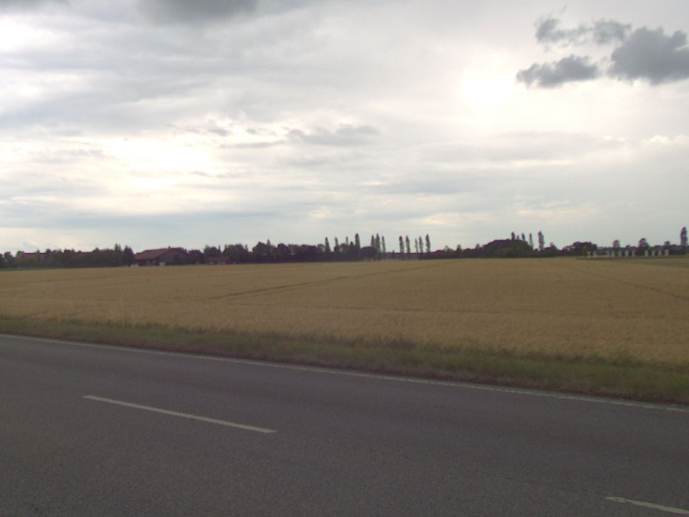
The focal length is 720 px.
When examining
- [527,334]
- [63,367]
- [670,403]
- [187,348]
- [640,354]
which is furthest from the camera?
[527,334]

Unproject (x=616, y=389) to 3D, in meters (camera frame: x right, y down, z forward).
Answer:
(3.24, 1.54, 9.17)

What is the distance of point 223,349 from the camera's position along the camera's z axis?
519 inches

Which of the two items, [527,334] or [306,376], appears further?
[527,334]

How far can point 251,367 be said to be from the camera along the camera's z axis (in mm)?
11504

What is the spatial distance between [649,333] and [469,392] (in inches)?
343

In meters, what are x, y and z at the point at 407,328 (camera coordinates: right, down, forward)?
(1.48, 1.65, 17.88)

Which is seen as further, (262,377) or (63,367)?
(63,367)

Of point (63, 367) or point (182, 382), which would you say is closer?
point (182, 382)

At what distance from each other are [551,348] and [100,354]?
27.5 feet

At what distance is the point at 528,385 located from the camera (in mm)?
9674

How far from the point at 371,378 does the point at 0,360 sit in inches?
264

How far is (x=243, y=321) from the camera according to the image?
2054 cm

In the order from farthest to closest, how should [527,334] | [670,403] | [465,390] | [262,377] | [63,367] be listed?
1. [527,334]
2. [63,367]
3. [262,377]
4. [465,390]
5. [670,403]

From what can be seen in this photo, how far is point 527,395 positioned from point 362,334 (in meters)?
7.13

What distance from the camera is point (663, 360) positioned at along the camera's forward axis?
12309 millimetres

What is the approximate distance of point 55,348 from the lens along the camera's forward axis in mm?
14392

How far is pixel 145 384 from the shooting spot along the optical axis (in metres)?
9.58

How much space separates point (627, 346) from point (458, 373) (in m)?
4.74

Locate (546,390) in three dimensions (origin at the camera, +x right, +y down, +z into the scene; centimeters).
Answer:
(249, 162, 941)

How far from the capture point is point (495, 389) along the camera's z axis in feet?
30.8

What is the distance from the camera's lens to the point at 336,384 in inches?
386

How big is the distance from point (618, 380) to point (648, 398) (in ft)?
1.99
